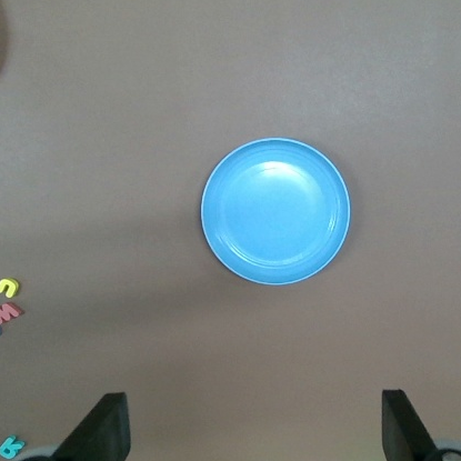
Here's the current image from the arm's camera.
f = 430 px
the sky blue plate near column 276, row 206 horizontal offset from tool tip - 3 millimeters to the right
Hand cam up/down from the tool axis for the sky blue plate - up
